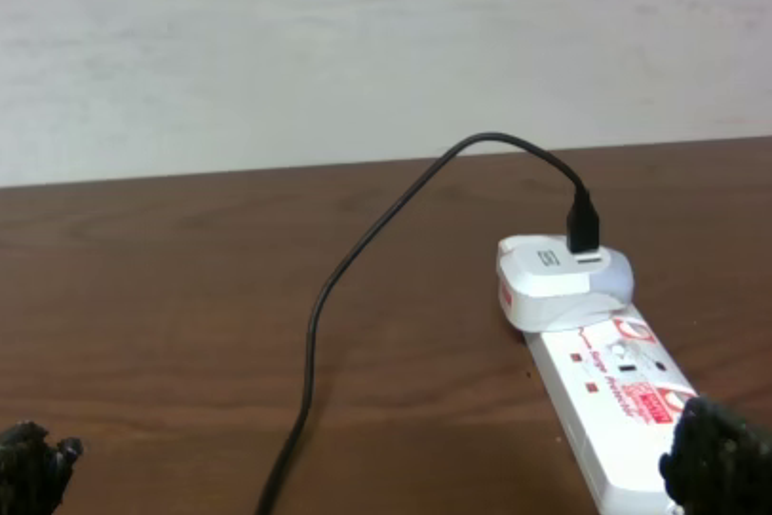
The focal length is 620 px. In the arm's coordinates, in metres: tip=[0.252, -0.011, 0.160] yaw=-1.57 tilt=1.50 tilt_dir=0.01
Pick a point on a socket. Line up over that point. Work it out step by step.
Socket: at (605, 409)
Going straight down, the gripper lands: below the image
Error right in the image ≈ 0.113 m
Error up in the image ≈ 0.155 m
Image right, in the arm's axes = (cos(yaw), sin(yaw)) = (cos(-1.57), sin(-1.57)) = (0.001, -1.000)
Image up, in the arm's axes = (-sin(yaw), cos(yaw)) = (1.000, 0.001)
Move = error right × image right + error up × image up = 0.113 × (0.001, -1.000) + 0.155 × (1.000, 0.001) = (0.155, -0.113) m
Goal = tip + move = (0.252, -0.011) + (0.155, -0.113) = (0.407, -0.124) m
Distance to move = √(0.155² + (-0.113)²) = 0.192 m
Lined up already (within 0.02 m)? 0.192 ≥ 0.02, so no
